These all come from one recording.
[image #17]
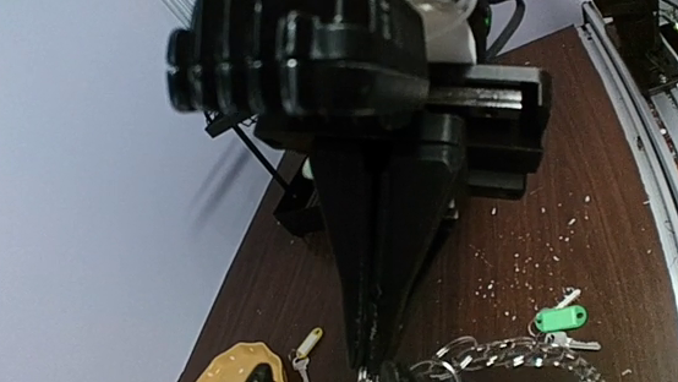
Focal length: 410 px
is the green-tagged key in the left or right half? right
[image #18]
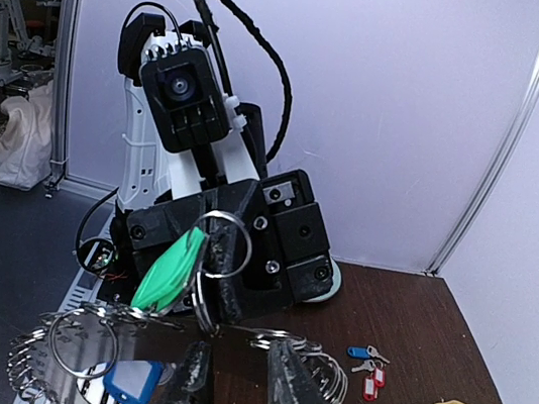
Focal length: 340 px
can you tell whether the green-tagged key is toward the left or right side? left
